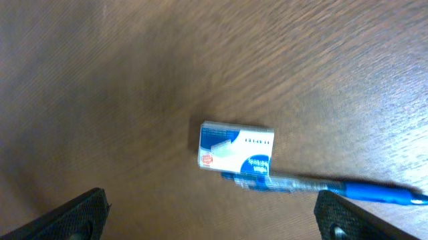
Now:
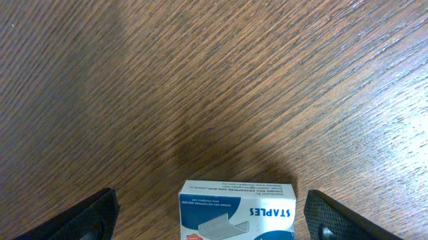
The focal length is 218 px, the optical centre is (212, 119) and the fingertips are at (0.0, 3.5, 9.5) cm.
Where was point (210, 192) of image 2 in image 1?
[221, 127]
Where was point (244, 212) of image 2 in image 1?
[241, 140]
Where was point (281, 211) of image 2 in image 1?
[264, 141]
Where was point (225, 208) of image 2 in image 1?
[229, 136]
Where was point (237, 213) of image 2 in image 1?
[236, 140]
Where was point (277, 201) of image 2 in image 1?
[263, 134]
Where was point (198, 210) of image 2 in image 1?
[212, 137]
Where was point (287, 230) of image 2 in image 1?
[267, 155]
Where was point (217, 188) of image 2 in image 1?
[225, 126]
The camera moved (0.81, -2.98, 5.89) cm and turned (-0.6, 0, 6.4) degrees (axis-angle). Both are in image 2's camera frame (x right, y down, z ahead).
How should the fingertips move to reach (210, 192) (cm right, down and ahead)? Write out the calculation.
Match in image 1: (221, 127)
Lens distortion: small
Corrected for the turn = (221, 127) rotated by (0.6, 0, -6.4) degrees = (222, 124)
Parallax in y = 124 - 192 = -68 px
Pixels from centre = 124 - 119 = 5 px
Depth = (focal length · move down - pixels from centre · move ahead) / parallax = (218 · (-2.98) - 5 · 5.89) / (-68) = (-649.64 - 29.45) / (-68) = -679.09 / (-68) = 10.0 cm
Right of the camera = (x - centre x) · depth / focal length = (210 - 212) · 10.0 / 218 = -0.1 cm
Down from the camera = (y - centre y) · depth / focal length = (192 - 119) · 10.0 / 218 = 3.3 cm
From the fingertips = (right, down, depth) - fingertips = (-0.1, 3.3, 10.0) - (0.0, 3.5, 9.5) = (-0.1, -0.2, 0.5) cm
Between the fingers? maybe
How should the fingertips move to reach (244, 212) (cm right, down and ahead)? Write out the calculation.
Match in image 1: (241, 140)
Lens distortion: small
Corrected for the turn = (241, 140) rotated by (0.6, 0, -6.4) degrees = (243, 134)
Parallax in y = 134 - 212 = -78 px
Pixels from centre = 134 - 119 = 15 px
Depth = (focal length · move down - pixels from centre · move ahead) / parallax = (218 · (-2.98) - 15 · 5.89) / (-78) = (-649.64 - 88.35) / (-78) = -737.99 / (-78) = 9.5 cm
Right of the camera = (x - centre x) · depth / focal length = (244 - 212) · 9.5 / 218 = 1.4 cm
Down from the camera = (y - centre y) · depth / focal length = (212 - 119) · 9.5 / 218 = 4.1 cm
From the fingertips = (right, down, depth) - fingertips = (1.4, 4.1, 9.5) - (0.0, 3.5, 9.5) = (1.4, 0.6, 0.0) cm
Between the fingers? yes
